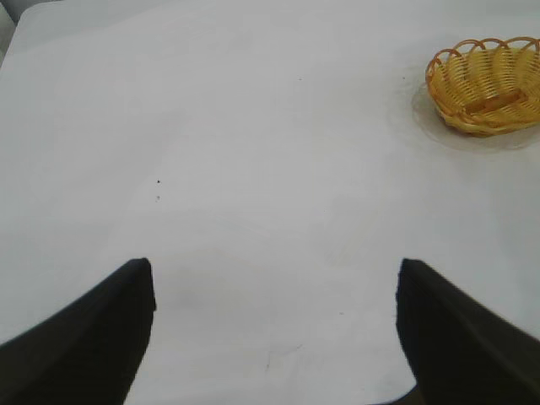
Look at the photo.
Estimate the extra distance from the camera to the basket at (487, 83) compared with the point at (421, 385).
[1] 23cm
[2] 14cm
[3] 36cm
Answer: 3
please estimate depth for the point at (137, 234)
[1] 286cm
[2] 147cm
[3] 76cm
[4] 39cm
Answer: 4
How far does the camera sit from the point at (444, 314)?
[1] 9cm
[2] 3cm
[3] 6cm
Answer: 1
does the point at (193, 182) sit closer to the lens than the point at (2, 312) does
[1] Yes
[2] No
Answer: 2
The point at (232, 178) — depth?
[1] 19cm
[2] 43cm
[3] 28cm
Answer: 2
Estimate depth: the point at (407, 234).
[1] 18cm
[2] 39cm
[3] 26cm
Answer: 2
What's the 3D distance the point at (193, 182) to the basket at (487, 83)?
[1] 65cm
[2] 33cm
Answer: 2
